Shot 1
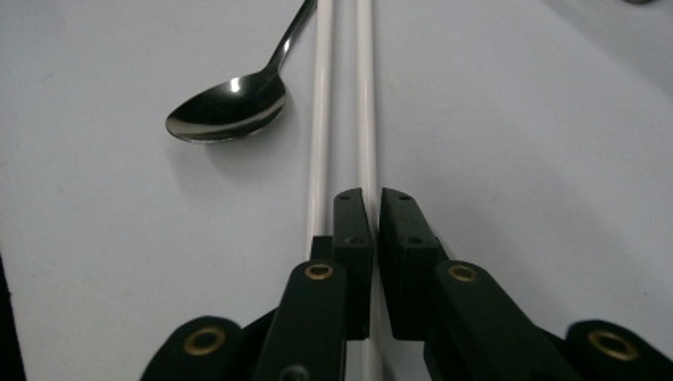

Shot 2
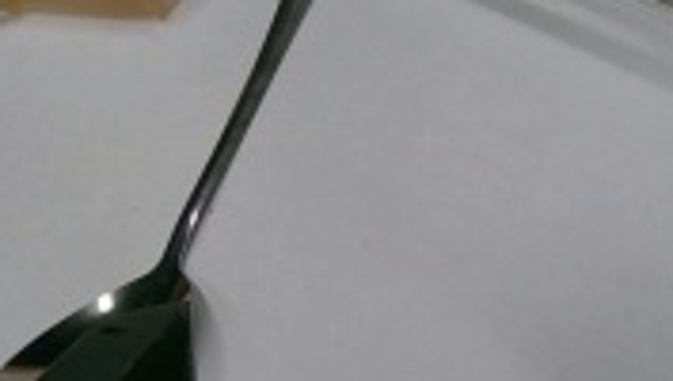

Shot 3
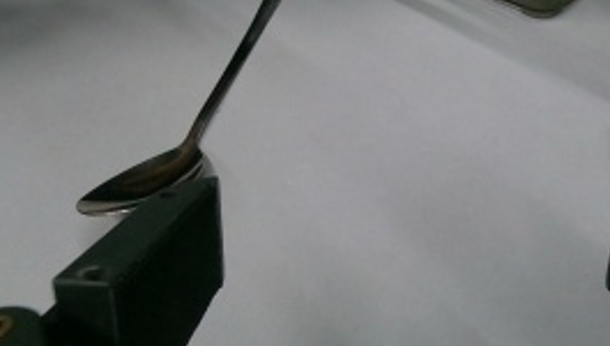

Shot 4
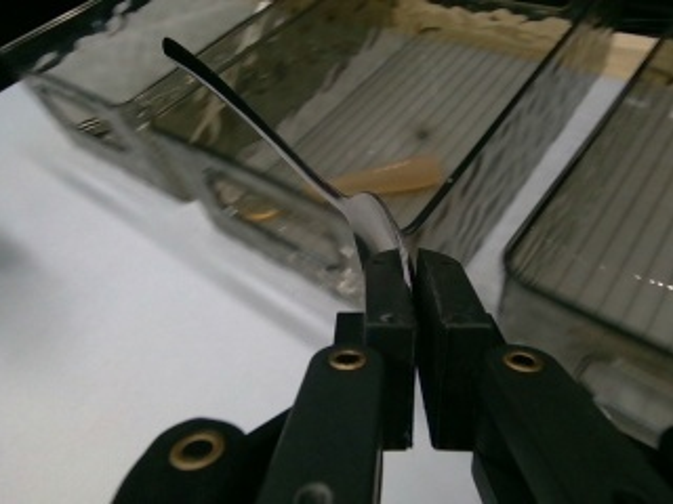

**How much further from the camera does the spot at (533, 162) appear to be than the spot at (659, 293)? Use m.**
0.050 metres.

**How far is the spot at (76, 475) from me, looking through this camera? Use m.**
0.207 metres.

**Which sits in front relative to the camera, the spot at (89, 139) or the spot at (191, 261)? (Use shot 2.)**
The spot at (191, 261).

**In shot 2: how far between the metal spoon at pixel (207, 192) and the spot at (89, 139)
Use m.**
0.054 metres.

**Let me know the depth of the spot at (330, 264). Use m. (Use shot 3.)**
0.155 metres.

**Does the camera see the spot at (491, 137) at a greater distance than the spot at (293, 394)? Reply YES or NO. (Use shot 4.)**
NO.

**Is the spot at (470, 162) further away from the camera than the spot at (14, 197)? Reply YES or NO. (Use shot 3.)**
NO.

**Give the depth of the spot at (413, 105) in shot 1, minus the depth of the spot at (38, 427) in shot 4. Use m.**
-0.094 metres.

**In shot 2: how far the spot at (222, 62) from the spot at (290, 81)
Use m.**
0.030 metres.

